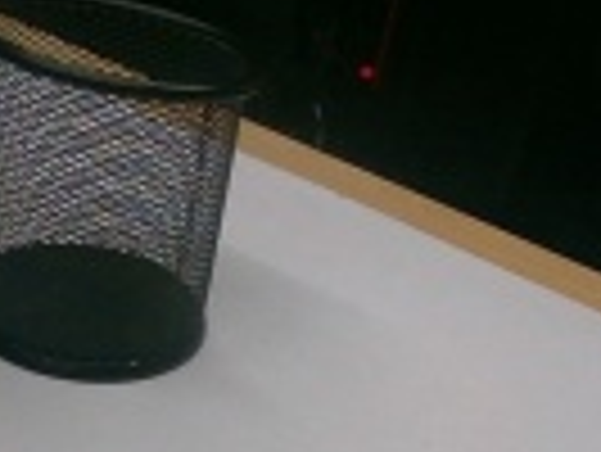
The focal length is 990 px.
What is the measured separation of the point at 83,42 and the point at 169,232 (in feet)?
0.244

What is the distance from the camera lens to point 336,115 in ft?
7.073

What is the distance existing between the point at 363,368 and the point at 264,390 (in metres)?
0.044

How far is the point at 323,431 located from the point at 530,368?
0.108 m

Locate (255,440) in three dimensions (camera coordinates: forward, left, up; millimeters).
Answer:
(298, 14, -66)

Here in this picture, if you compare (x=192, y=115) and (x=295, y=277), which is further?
(x=295, y=277)

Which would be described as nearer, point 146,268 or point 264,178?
point 146,268

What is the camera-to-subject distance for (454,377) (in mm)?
362

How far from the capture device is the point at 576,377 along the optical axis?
15.10 inches

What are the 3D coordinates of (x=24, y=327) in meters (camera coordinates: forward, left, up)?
(0.304, 0.085, -0.032)

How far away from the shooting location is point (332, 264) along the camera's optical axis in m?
0.427

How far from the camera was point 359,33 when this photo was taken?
213.7cm

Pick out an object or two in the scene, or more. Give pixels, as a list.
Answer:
- mesh cup (101,183)

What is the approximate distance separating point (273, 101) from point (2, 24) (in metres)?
1.446

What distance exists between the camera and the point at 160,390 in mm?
313

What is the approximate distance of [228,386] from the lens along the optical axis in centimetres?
32.3

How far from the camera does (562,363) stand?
0.389 m
